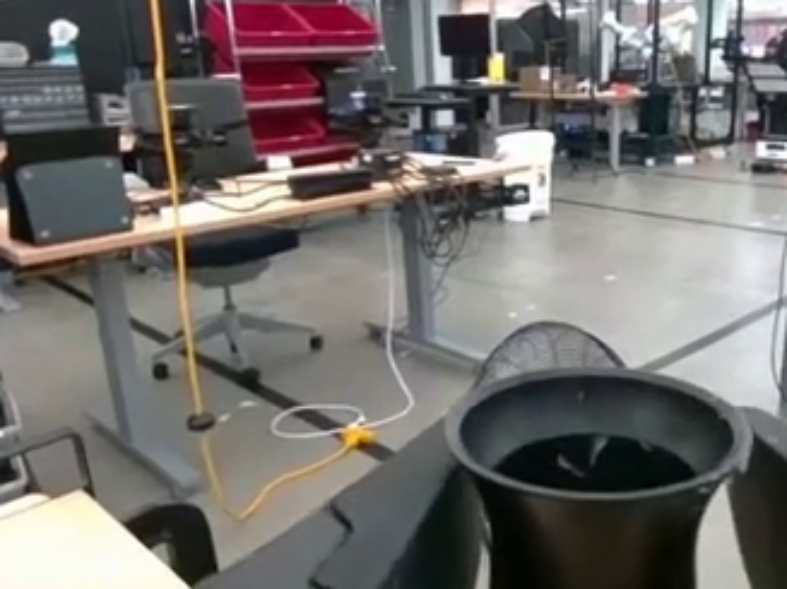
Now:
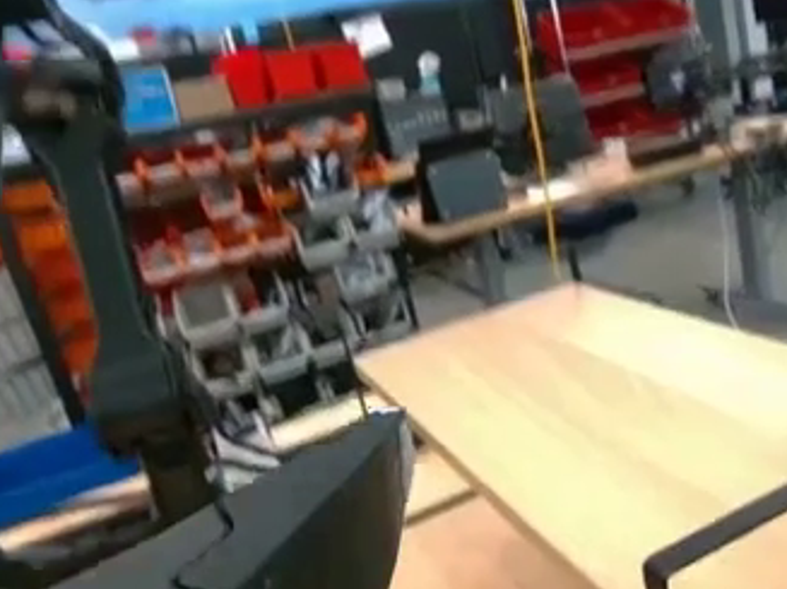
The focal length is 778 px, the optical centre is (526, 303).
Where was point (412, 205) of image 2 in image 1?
[0, 210]
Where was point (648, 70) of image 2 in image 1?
[327, 84]
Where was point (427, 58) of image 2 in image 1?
[61, 24]
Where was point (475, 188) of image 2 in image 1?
[86, 203]
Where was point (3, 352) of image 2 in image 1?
out of view
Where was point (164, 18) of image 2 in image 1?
out of view
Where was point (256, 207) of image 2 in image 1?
out of view
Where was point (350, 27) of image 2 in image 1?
out of view
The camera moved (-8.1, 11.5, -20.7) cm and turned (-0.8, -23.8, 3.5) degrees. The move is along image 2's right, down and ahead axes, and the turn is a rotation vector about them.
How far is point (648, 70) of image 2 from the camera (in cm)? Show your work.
Same point in image 1: (327, 84)
Lens distortion: small
Corrected for the turn = (327, 84) rotated by (0.8, 23.8, -3.5) degrees = (642, 79)
Disparity in y = 79 − 70 = 9 px, too small to triangulate
Depth ≈ 520.7 cm
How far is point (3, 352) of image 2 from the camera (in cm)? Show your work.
Same point in image 1: out of view, so can't triangulate
Depth ≈ 243.9 cm
